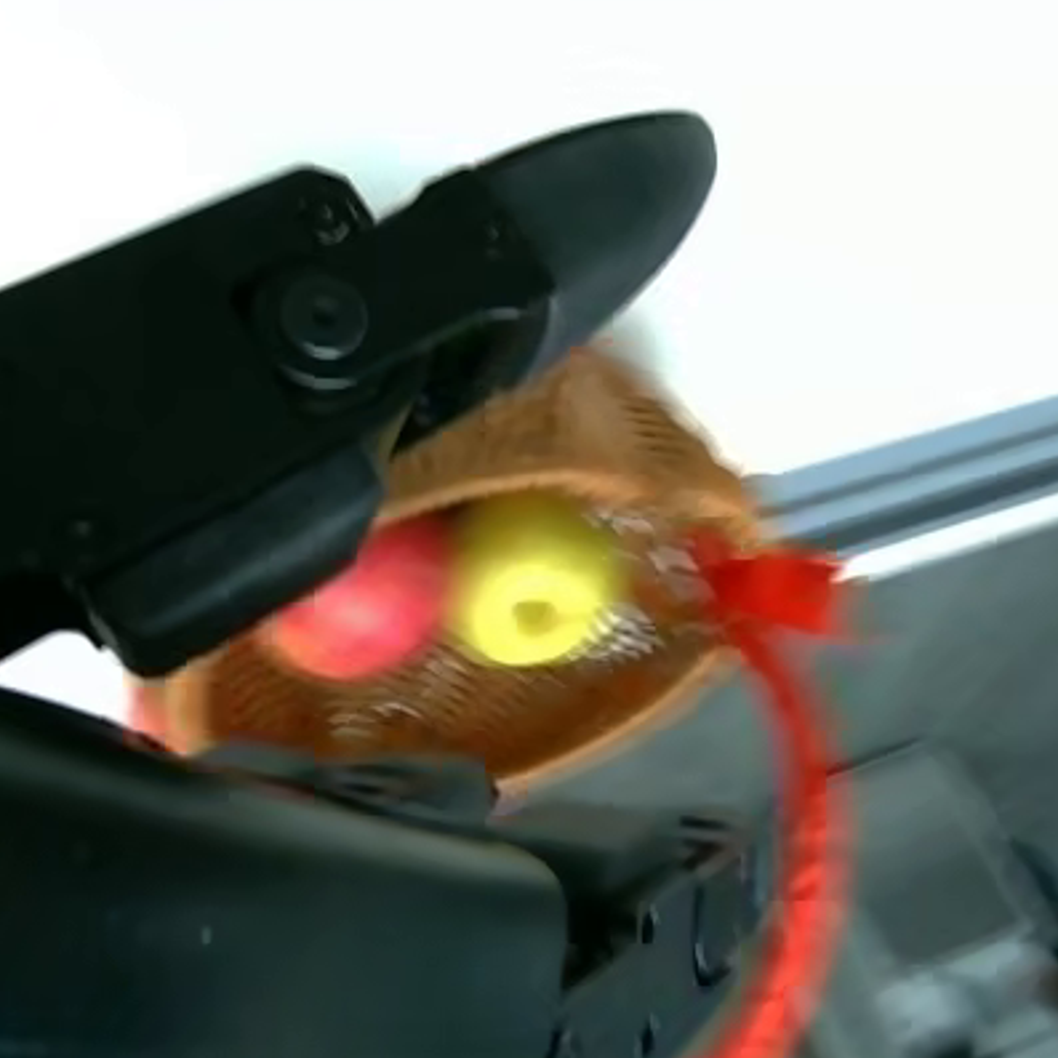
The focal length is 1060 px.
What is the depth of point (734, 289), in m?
0.349
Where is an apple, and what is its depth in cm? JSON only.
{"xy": [355, 603], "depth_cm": 33.1}
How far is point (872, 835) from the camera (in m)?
2.526
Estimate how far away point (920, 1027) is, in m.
2.476
